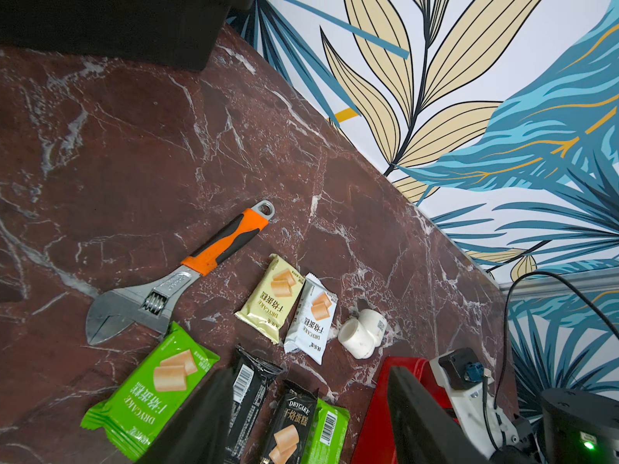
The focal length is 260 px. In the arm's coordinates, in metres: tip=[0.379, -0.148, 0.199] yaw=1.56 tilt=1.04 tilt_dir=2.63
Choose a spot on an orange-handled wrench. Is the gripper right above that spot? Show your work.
Orange-handled wrench: pixel (179, 277)
Spot straight below the gripper: (181, 359)
Offset right in the image ~ -0.011 m
Offset up in the image ~ 0.063 m
Image right, in the arm's axes = (cos(yaw), sin(yaw)) = (cos(1.56), sin(1.56)) = (0.011, 1.000)
Image up, in the arm's axes = (-sin(yaw), cos(yaw)) = (-1.000, 0.011)
Move = offset right * image right + offset up * image up = -0.011 * (0.011, 1.000) + 0.063 * (-1.000, 0.011) = (-0.063, -0.010) m
Target = tip + move = (0.379, -0.148) + (-0.063, -0.010) = (0.316, -0.158) m
Length of the move = sqrt((-0.063)**2 + (-0.010)**2) = 0.064 m
Lined up (within 0.02 m)? 0.064 >= 0.02, so no
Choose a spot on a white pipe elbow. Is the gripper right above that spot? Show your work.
White pipe elbow: pixel (361, 333)
Spot straight below the gripper: (181, 359)
Offset right in the image ~ 0.196 m
Offset up in the image ~ 0.022 m
Image right, in the arm's axes = (cos(yaw), sin(yaw)) = (cos(1.56), sin(1.56)) = (0.011, 1.000)
Image up, in the arm's axes = (-sin(yaw), cos(yaw)) = (-1.000, 0.011)
Move = offset right * image right + offset up * image up = 0.196 * (0.011, 1.000) + 0.022 * (-1.000, 0.011) = (-0.020, 0.196) m
Target = tip + move = (0.379, -0.148) + (-0.020, 0.196) = (0.359, 0.048) m
Length of the move = sqrt((-0.020)**2 + 0.196**2) = 0.197 m
Lined up (within 0.02 m)? 0.197 >= 0.02, so no
